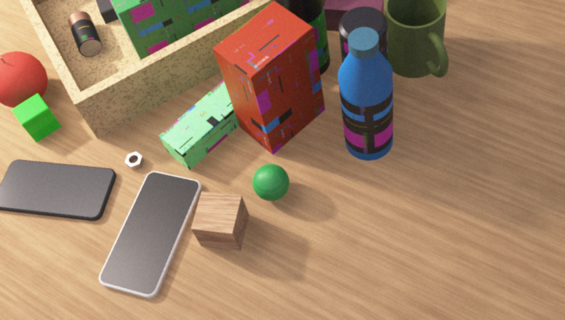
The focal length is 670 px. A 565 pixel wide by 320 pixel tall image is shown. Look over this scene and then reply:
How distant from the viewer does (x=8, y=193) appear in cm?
82.6

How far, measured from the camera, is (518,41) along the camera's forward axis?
2.784ft

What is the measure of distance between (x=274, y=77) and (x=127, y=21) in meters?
0.247

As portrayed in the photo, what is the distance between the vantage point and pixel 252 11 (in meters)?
0.842

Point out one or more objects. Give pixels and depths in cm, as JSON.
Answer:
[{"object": "box", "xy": [272, 76], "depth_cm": 70.9}, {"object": "battery", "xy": [84, 34], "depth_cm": 91.5}, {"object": "mug", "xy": [416, 41], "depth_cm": 78.4}, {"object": "block", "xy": [36, 118], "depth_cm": 84.4}]

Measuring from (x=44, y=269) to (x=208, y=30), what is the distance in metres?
0.348

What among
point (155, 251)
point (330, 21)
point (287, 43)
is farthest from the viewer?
point (330, 21)

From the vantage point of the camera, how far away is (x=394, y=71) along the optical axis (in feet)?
2.781

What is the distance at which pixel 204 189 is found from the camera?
0.799 meters

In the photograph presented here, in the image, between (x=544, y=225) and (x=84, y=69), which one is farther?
(x=84, y=69)

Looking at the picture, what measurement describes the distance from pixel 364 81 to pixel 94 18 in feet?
1.601

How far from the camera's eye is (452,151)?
2.553ft

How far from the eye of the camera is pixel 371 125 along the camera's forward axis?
0.726 meters

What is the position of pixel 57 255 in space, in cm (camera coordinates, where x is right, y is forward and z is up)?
(-26.3, 77.9, -11.1)

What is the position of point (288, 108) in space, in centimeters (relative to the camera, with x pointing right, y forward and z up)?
(0.7, 77.0, 6.0)

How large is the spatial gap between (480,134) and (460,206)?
10.0 centimetres

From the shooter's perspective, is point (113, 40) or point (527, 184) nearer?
point (527, 184)

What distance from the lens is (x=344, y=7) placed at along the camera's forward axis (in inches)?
34.09
